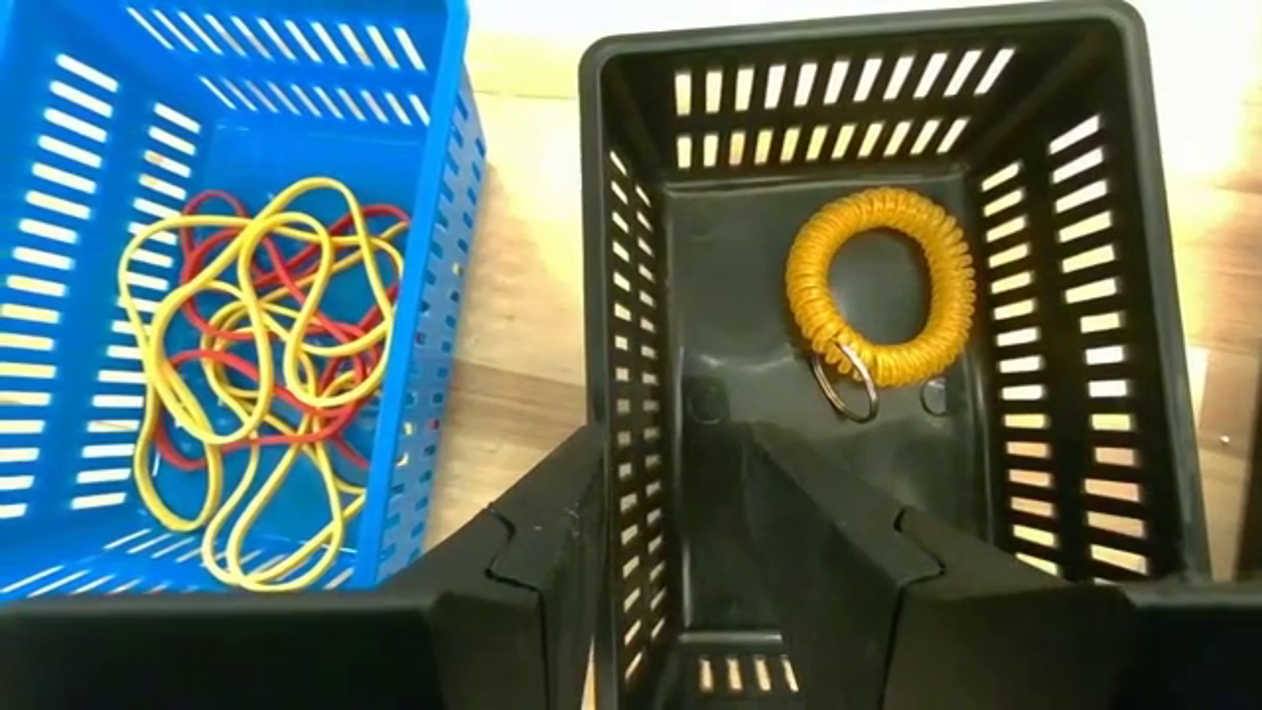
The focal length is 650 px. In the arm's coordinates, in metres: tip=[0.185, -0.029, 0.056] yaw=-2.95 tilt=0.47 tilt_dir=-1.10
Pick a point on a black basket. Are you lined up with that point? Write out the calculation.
Black basket: pixel (1105, 296)
Where the gripper would land: (702, 444)
Offset right in the image ≈ 0.084 m
Offset up in the image ≈ 0.033 m
Image right, in the arm's axes = (cos(yaw), sin(yaw)) = (cos(-2.95), sin(-2.95)) = (-0.982, -0.190)
Image up, in the arm's axes = (-sin(yaw), cos(yaw)) = (0.190, -0.982)
Move = offset right * image right + offset up * image up = 0.084 * (-0.982, -0.190) + 0.033 * (0.190, -0.982) = (-0.076, -0.048) m
Target = tip + move = (0.185, -0.029) + (-0.076, -0.048) = (0.109, -0.077) m
Distance to move = sqrt((-0.076)^2 + (-0.048)^2) = 0.090 m
Lined up (within 0.02 m)? 0.090 >= 0.02, so no
